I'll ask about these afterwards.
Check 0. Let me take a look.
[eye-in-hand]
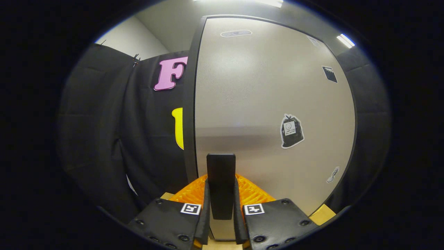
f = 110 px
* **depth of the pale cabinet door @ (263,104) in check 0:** 13 cm
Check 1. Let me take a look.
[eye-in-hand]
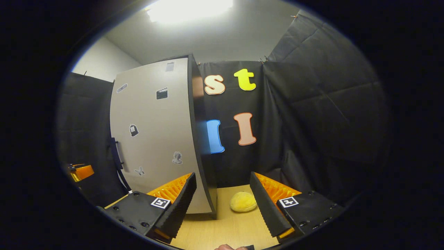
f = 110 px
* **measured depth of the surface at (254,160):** 66 cm
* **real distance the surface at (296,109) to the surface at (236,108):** 35 cm
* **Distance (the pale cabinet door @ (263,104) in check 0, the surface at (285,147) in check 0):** 7 cm
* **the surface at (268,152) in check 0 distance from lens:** 13 cm
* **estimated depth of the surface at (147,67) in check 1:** 21 cm
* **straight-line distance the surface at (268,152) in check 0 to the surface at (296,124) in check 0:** 6 cm
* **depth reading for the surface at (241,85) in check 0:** 13 cm
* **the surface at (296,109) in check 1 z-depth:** 45 cm
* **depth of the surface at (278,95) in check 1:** 59 cm
